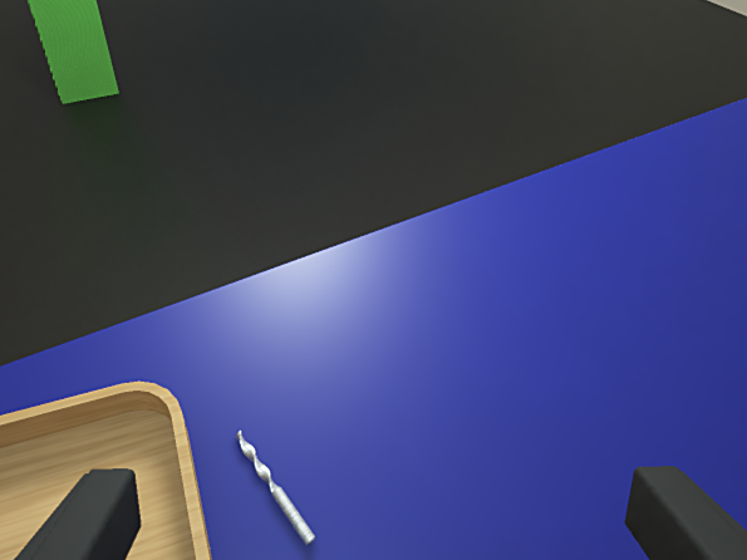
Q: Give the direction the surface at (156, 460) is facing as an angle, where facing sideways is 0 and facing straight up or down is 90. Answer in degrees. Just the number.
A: 90
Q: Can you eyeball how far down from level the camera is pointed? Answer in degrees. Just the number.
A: 47
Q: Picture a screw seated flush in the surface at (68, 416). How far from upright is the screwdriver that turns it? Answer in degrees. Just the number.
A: 90
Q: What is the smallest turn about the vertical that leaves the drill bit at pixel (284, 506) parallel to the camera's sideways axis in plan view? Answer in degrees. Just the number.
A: 49
